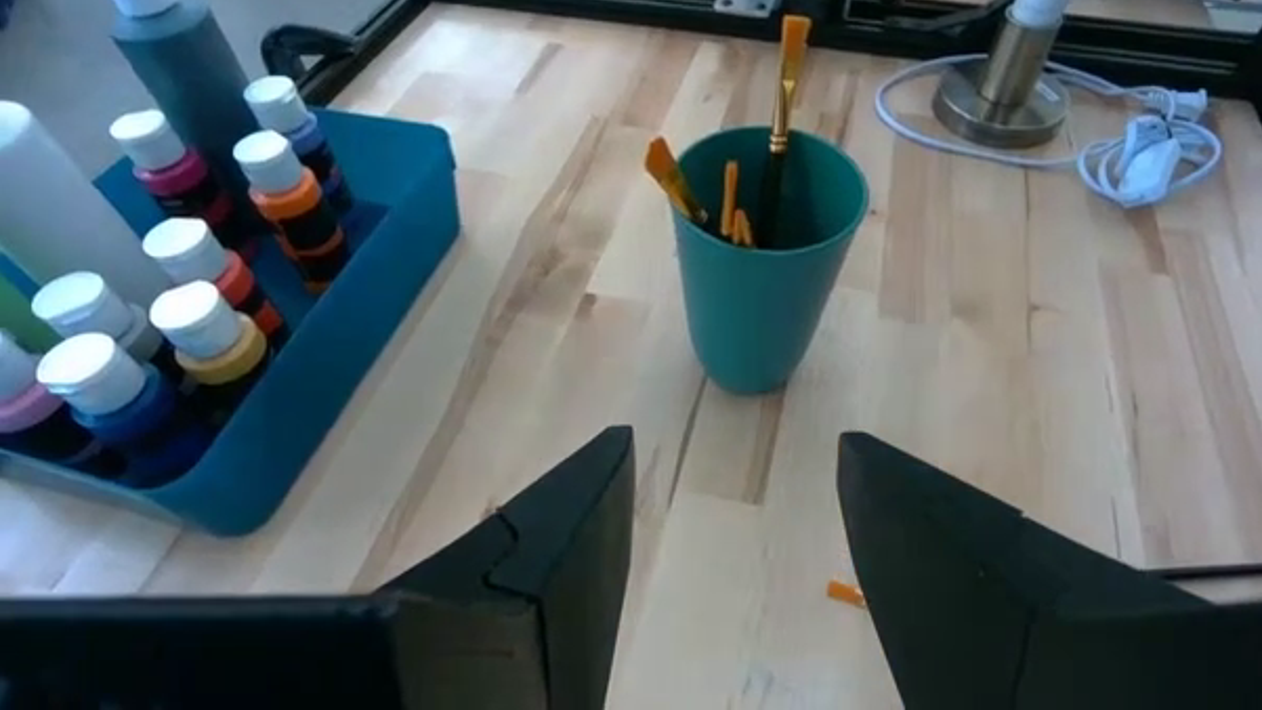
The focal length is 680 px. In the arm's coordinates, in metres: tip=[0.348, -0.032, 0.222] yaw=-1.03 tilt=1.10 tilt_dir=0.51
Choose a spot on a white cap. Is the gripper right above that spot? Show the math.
White cap: at (89, 372)
Where the gripper would land: below the picture
Gap right in the picture ≈ -0.232 m
Gap up in the picture ≈ 0.107 m
Picture right, in the arm's axes = (cos(yaw), sin(yaw)) = (cos(-1.03), sin(-1.03)) = (0.515, -0.857)
Picture up, in the arm's axes = (-sin(yaw), cos(yaw)) = (0.857, 0.515)
Move = gap right × picture right + gap up × picture up = -0.232 × (0.515, -0.857) + 0.107 × (0.857, 0.515) = (-0.028, 0.254) m
Goal = tip + move = (0.348, -0.032) + (-0.028, 0.254) = (0.320, 0.222) m
Distance to move = √((-0.028)² + 0.254²) = 0.256 m
Lined up (within 0.02 m)? 0.256 ≥ 0.02, so no
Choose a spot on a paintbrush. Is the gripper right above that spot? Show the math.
Paintbrush: at (792, 26)
Where the gripper would land: below the picture
Gap right in the picture ≈ 0.042 m
Gap up in the picture ≈ 0.233 m
Picture right, in the arm's axes = (cos(yaw), sin(yaw)) = (cos(-1.03), sin(-1.03)) = (0.515, -0.857)
Picture up, in the arm's axes = (-sin(yaw), cos(yaw)) = (0.857, 0.515)
Move = gap right × picture right + gap up × picture up = 0.042 × (0.515, -0.857) + 0.233 × (0.857, 0.515) = (0.221, 0.084) m
Goal = tip + move = (0.348, -0.032) + (0.221, 0.084) = (0.569, 0.052) m
Distance to move = √(0.221² + 0.084²) = 0.236 m
Lined up (within 0.02 m)? 0.236 ≥ 0.02, so no
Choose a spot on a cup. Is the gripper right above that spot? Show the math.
Cup: at (756, 290)
Where the gripper would land: below the picture
Gap right in the picture ≈ 0.029 m
Gap up in the picture ≈ 0.152 m
Picture right, in the arm's axes = (cos(yaw), sin(yaw)) = (cos(-1.03), sin(-1.03)) = (0.515, -0.857)
Picture up, in the arm's axes = (-sin(yaw), cos(yaw)) = (0.857, 0.515)
Move = gap right × picture right + gap up × picture up = 0.029 × (0.515, -0.857) + 0.152 × (0.857, 0.515) = (0.145, 0.053) m
Goal = tip + move = (0.348, -0.032) + (0.145, 0.053) = (0.493, 0.021) m
Distance to move = √(0.145² + 0.053²) = 0.154 m
Lined up (within 0.02 m)? 0.154 ≥ 0.02, so no
